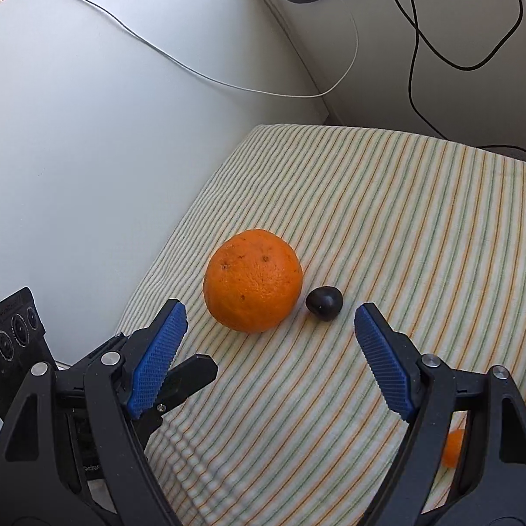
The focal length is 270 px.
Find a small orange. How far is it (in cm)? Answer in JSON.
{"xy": [252, 282], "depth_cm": 16.4}
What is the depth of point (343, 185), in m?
0.226
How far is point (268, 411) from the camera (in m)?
0.157
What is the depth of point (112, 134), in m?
0.250
